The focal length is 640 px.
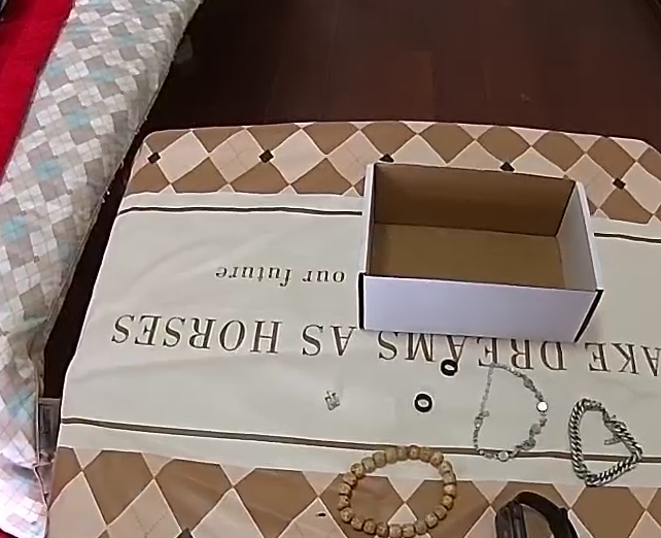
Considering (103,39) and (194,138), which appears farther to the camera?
(103,39)

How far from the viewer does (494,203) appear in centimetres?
53.6

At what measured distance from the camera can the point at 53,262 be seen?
1.954ft

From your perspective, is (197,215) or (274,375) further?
(197,215)

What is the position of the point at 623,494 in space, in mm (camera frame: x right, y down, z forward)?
(215, 158, 405)

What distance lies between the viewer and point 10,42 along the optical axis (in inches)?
29.22

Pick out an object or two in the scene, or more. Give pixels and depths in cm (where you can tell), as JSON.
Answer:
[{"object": "wooden bead bracelet", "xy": [398, 495]}, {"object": "tiny earring", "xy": [332, 399], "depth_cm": 46.4}, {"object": "thick silver chain", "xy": [602, 443]}, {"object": "thin silver chain", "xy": [510, 414]}, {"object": "empty white cardboard box", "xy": [479, 268]}]

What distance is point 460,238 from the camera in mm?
557

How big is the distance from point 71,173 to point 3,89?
0.537 feet

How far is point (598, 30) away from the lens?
1.667 metres

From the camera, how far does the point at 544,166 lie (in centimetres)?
61.9

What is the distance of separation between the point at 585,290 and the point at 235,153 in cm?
37.5

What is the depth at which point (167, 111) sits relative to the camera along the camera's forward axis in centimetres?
144.1

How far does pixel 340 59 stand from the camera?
1.543 m

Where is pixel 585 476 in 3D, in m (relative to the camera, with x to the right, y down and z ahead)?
(0.186, 0.146, 0.414)

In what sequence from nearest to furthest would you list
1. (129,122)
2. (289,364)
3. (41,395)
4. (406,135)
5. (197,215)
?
1. (289,364)
2. (41,395)
3. (197,215)
4. (406,135)
5. (129,122)

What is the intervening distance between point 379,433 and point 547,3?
174.5cm

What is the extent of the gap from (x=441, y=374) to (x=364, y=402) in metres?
0.063
